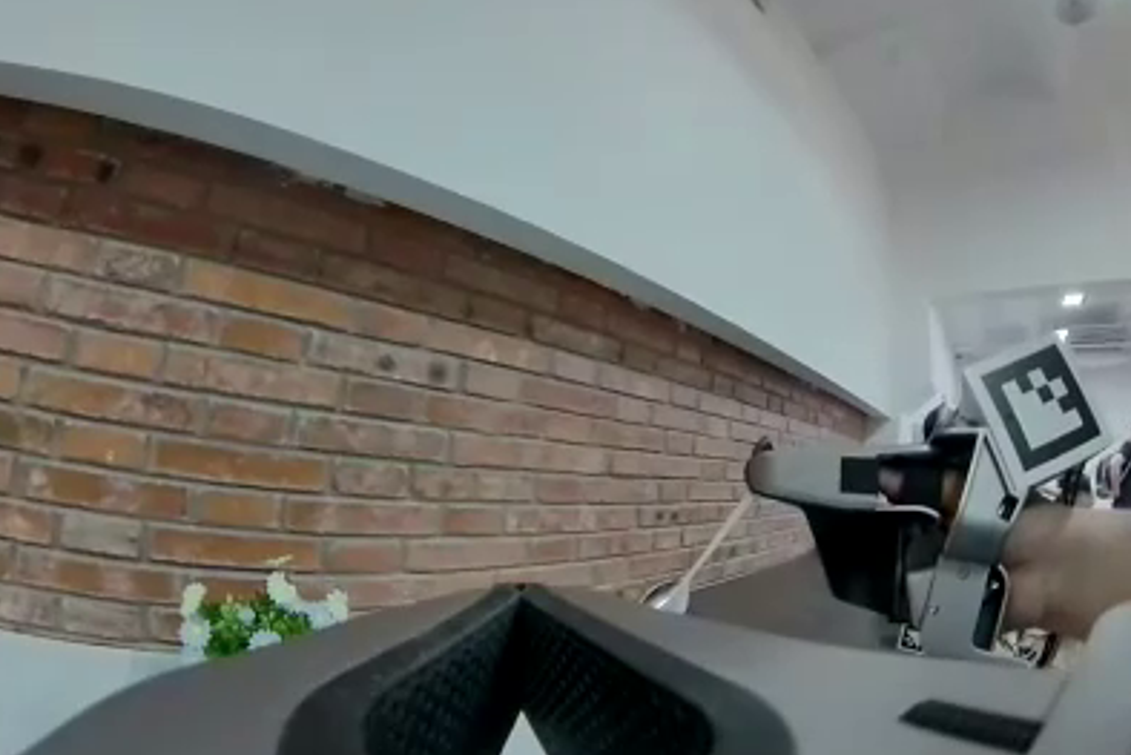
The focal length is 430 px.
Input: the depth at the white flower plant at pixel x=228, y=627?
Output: 35.7cm
